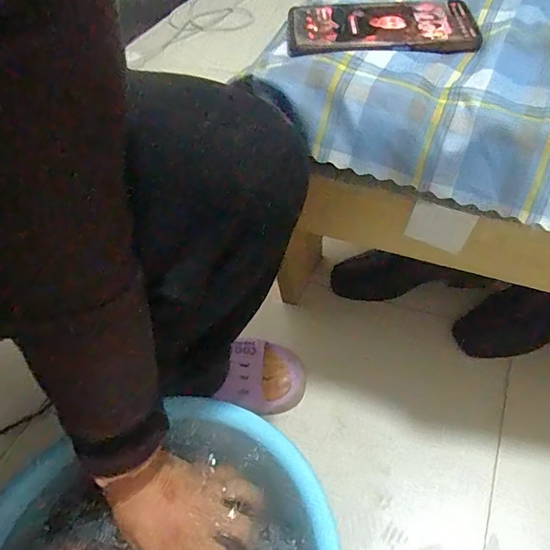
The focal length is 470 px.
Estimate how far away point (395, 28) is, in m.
0.407
